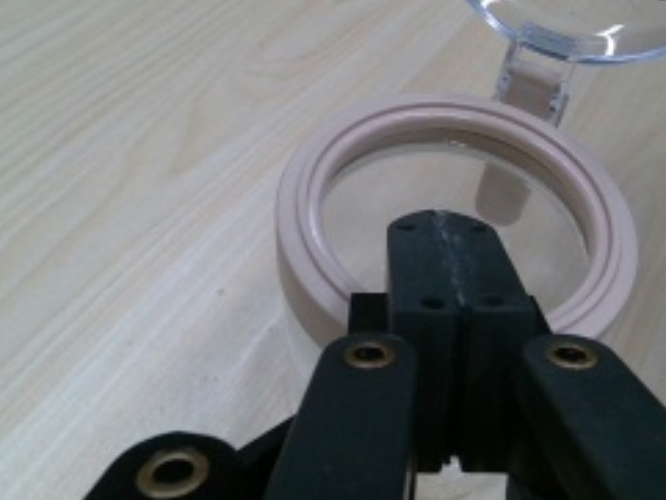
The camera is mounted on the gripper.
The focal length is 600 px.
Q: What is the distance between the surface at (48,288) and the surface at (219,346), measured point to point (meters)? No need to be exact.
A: 0.07
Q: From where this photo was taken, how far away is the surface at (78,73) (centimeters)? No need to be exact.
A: 30
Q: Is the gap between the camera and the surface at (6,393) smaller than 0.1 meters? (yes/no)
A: No.
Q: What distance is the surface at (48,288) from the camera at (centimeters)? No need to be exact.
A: 23
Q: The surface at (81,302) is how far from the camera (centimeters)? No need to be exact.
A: 22
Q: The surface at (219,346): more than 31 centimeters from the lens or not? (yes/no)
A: No.
